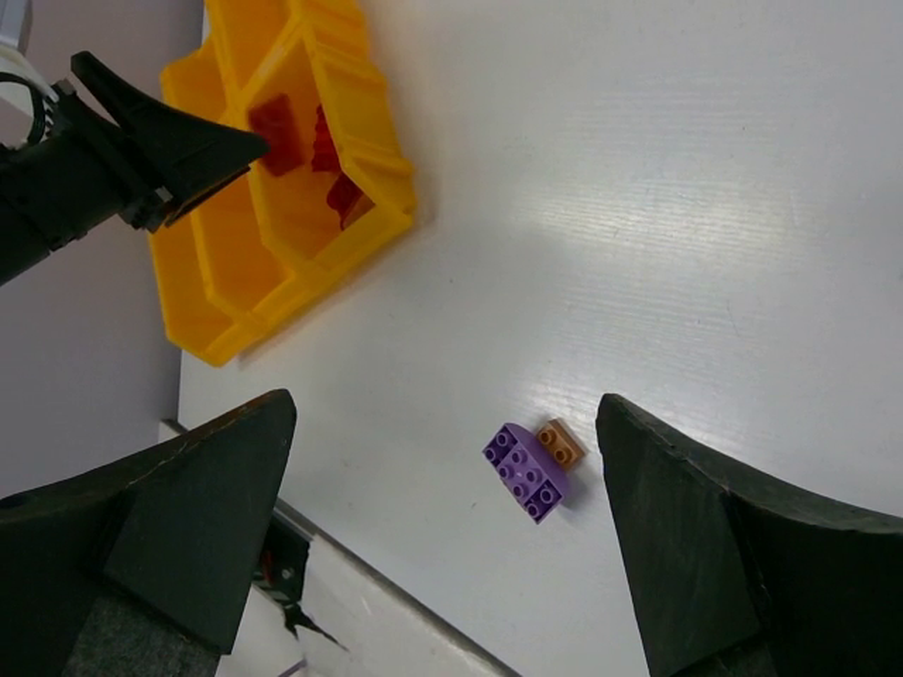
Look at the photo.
How wide is the purple-and-orange lego at column 522, row 461 where the fingers would close on it?
Answer: Best guess: 3.6 cm.
The purple-and-orange lego at column 522, row 461, length end to end?
Answer: It measures roughly 6.1 cm.
Estimate how far from the lens the purple-and-orange lego at column 522, row 461 is.
Answer: Maybe 37.1 cm.
